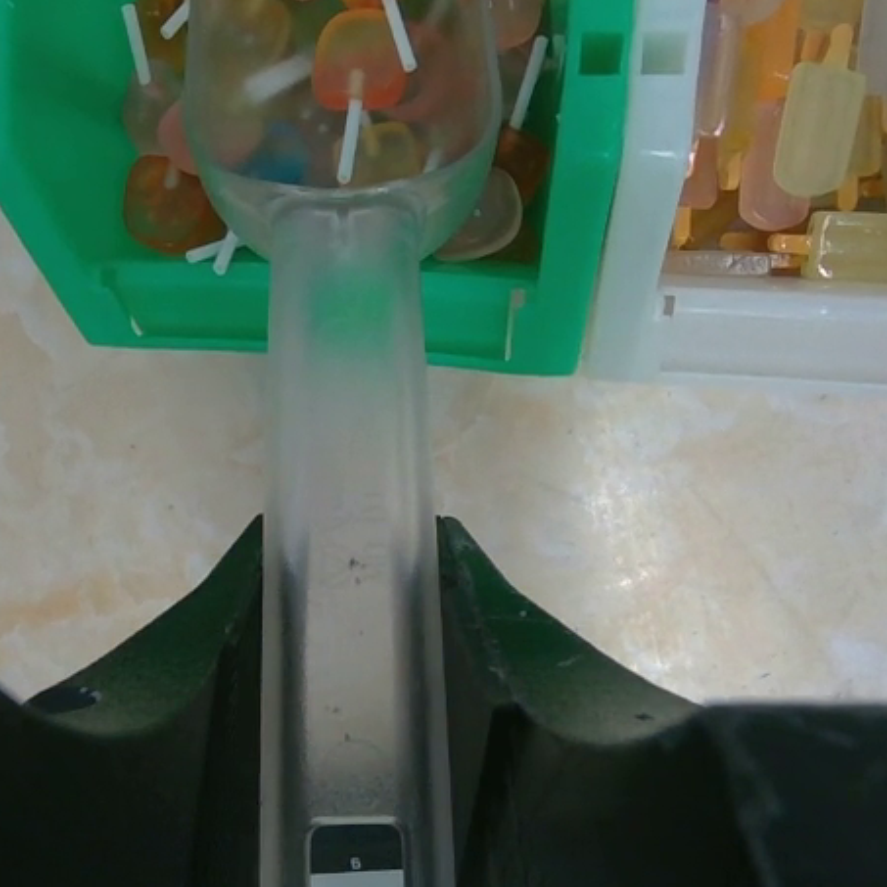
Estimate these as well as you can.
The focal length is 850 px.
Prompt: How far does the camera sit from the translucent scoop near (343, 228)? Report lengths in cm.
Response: 13.6 centimetres

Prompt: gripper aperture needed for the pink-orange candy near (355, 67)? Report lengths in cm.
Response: 1.4 centimetres

